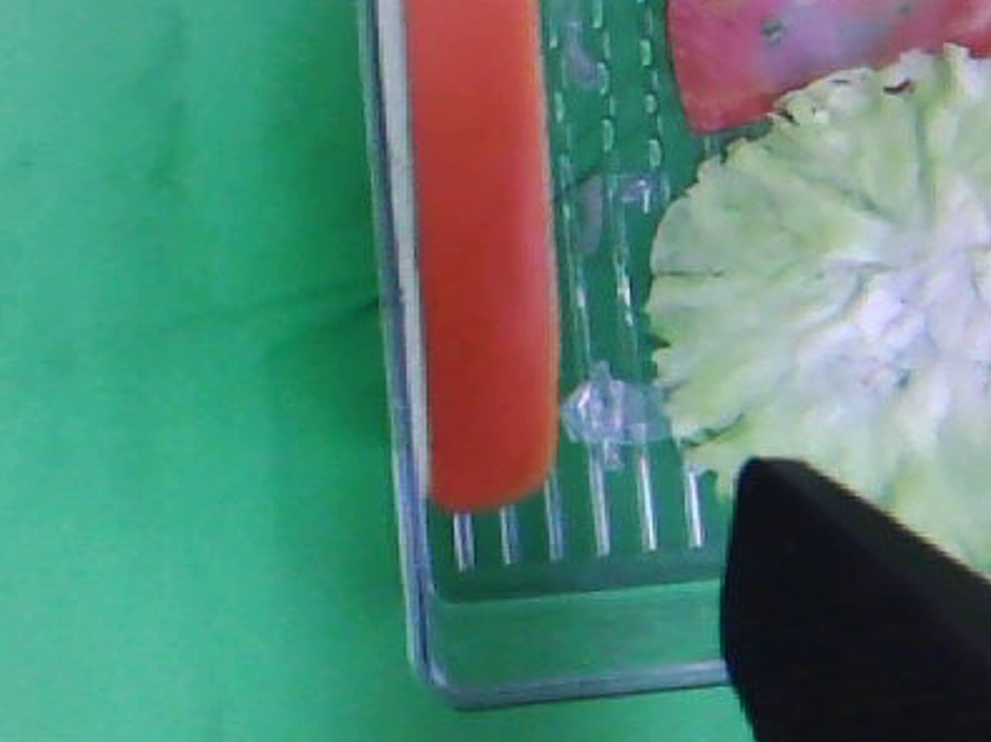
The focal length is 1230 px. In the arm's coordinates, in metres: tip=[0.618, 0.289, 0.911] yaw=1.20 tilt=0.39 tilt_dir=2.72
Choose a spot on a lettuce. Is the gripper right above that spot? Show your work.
Lettuce: pixel (884, 302)
Spot straight below the gripper: (280, 376)
Gap right in the picture ≈ 0.134 m
Gap up in the picture ≈ 0.022 m
Picture right, in the arm's axes = (cos(yaw), sin(yaw)) = (cos(1.20), sin(1.20)) = (0.362, 0.932)
Picture up, in the arm's axes = (-sin(yaw), cos(yaw)) = (-0.932, 0.362)
Move = gap right × picture right + gap up × picture up = 0.134 × (0.362, 0.932) + 0.022 × (-0.932, 0.362) = (0.028, 0.133) m
Target = tip + move = (0.618, 0.289) + (0.028, 0.133) = (0.646, 0.422) m
Distance to move = √(0.028² + 0.133²) = 0.136 m
Lined up (within 0.02 m)? 0.136 ≥ 0.02, so no
